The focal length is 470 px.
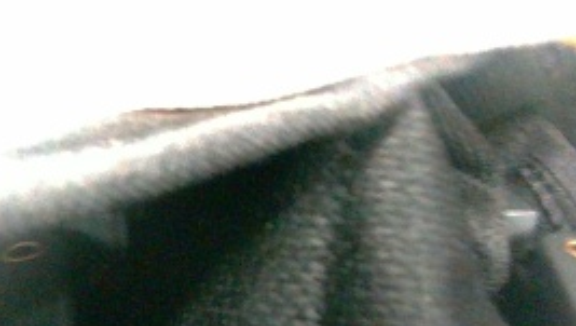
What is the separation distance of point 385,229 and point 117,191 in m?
0.050

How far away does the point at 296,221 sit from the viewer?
85mm

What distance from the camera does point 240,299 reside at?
8.0 centimetres

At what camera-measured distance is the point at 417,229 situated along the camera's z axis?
0.258ft

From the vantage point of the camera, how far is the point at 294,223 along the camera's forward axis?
8.5 centimetres

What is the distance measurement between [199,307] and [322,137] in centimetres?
4.0

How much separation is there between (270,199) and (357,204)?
0.057 ft

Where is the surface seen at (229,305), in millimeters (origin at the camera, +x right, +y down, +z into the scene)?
(-10, 25, 80)

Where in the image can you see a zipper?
[536,197]

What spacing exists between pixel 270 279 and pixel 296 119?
32 mm

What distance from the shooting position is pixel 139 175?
89 mm

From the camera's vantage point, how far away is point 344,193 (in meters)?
0.086

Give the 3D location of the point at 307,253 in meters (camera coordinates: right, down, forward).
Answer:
(0.003, 0.016, 0.080)

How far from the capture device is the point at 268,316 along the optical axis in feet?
0.248

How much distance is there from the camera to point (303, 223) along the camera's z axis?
84 millimetres
